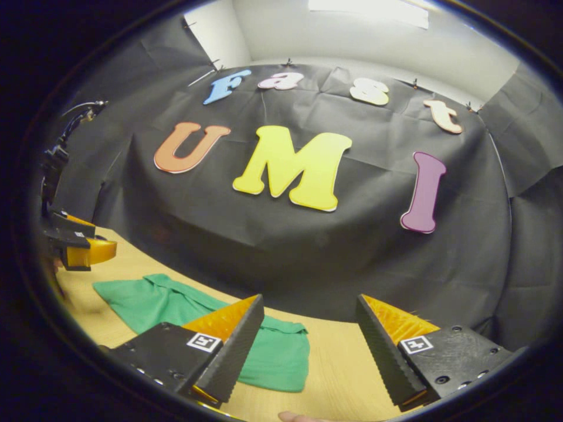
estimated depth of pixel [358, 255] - 495 mm.
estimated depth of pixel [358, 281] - 480 mm.
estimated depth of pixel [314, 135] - 622 mm.
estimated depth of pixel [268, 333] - 304 mm.
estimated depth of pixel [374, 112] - 632 mm.
